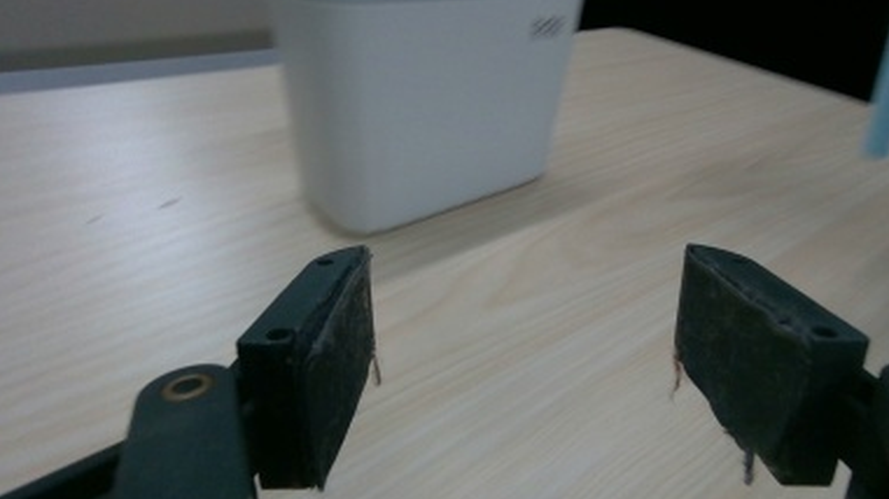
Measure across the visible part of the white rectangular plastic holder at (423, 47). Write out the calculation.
Actual size: about 14.0 cm
Edge pixels: (288, 99), (559, 93)
Size in the image = sqrt((559 - 288)^2 + (99 - 93)^2) = 271 px
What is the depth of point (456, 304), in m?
0.221
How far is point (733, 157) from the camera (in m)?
0.380
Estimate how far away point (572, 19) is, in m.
0.257
